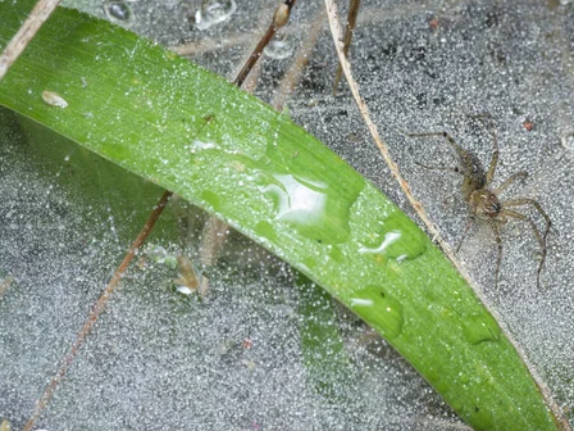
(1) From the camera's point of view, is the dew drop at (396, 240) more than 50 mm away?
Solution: Yes.
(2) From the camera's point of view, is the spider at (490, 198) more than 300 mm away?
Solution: No.
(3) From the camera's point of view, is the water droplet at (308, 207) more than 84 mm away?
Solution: Yes.
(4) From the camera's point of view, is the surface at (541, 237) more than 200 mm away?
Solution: No.
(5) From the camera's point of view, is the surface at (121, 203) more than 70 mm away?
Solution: Yes.
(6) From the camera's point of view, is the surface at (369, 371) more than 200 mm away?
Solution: No.
